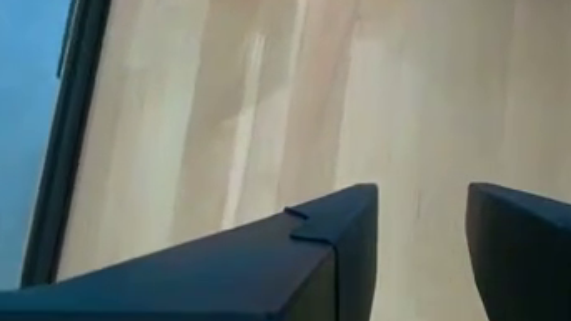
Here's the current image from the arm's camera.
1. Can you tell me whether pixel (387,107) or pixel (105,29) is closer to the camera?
Pixel (387,107)
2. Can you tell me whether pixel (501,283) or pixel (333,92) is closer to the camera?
Pixel (501,283)
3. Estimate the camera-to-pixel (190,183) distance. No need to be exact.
511 mm
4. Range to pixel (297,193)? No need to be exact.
484 mm
